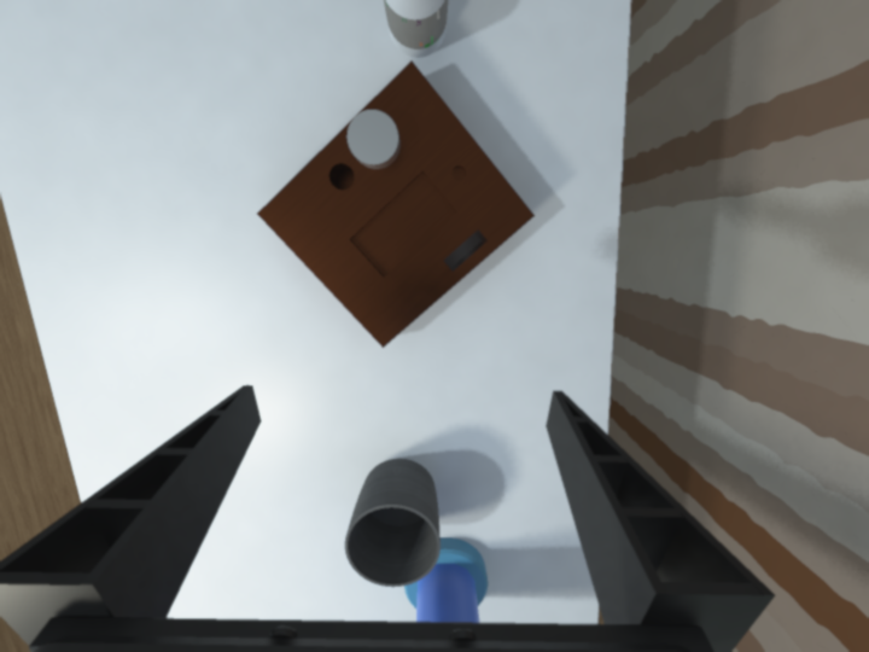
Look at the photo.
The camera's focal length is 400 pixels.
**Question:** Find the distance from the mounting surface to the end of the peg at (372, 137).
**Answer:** about 0.02 m

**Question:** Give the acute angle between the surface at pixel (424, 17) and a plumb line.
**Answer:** about 0°

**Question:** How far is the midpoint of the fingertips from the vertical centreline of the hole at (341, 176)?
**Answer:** about 0.13 m

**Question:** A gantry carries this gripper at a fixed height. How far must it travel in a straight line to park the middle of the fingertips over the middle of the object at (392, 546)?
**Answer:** about 0.20 m

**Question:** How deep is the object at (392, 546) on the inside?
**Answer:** about 0.07 m

